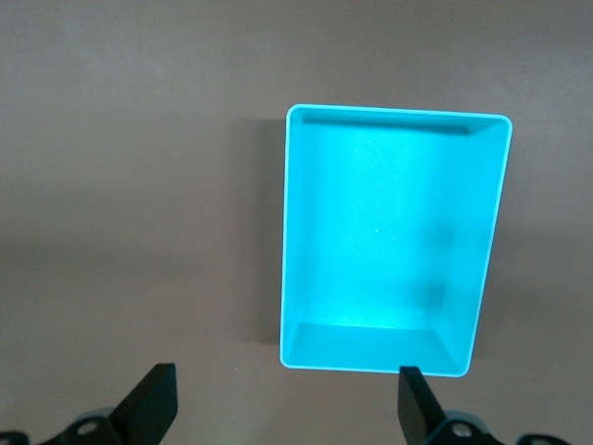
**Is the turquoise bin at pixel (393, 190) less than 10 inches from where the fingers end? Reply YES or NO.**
NO

